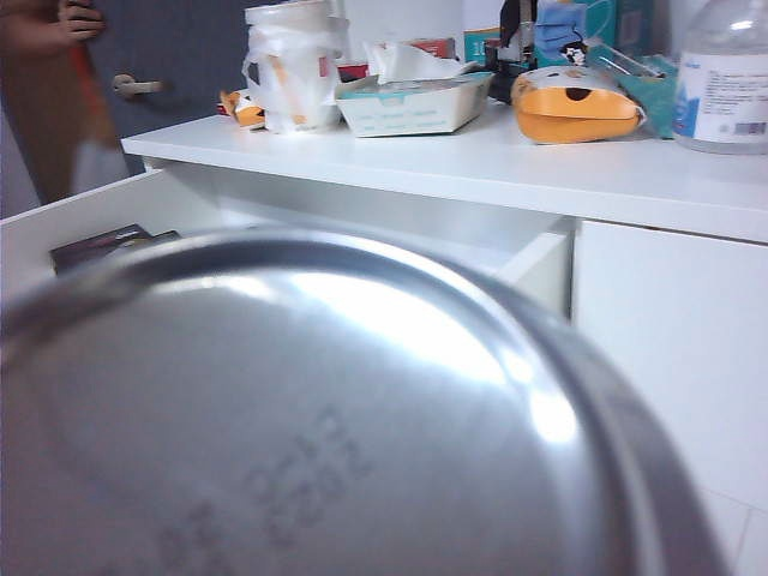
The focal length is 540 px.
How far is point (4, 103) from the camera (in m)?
1.477
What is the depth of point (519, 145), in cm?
45.7
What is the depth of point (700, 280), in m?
0.324
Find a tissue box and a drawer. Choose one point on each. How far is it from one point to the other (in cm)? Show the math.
Tissue box: at (417, 107), depth ~ 50.6 cm
Drawer: at (521, 246), depth ~ 41.1 cm
Gap across the image ~ 15.5 cm
Depth gap = 50.6 - 41.1 = 9.5 cm
Straight-line distance = sqrt(gap across the image**2 + depth gap**2) = sqrt(15.5**2 + 9.5**2) = 18.2 cm
